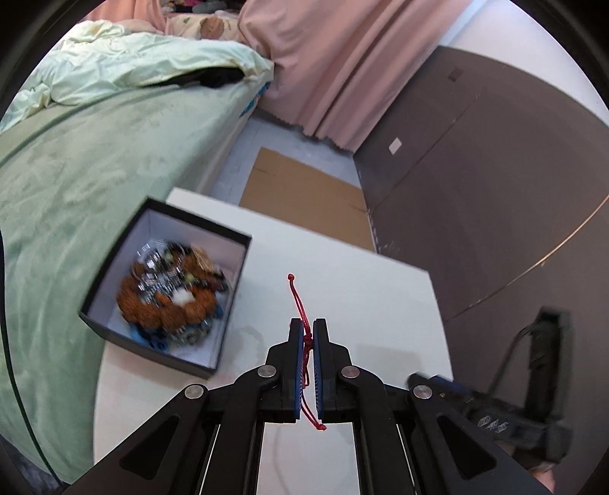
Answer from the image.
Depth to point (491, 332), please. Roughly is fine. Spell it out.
four hundred ninety-seven millimetres
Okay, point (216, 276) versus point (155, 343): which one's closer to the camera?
point (155, 343)
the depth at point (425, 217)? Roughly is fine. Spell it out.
eight hundred sixty-eight millimetres
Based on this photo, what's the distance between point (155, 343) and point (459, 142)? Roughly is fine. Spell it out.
one thousand one hundred twenty-one millimetres
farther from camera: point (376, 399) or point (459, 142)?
point (459, 142)
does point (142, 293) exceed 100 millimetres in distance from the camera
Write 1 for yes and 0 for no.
1
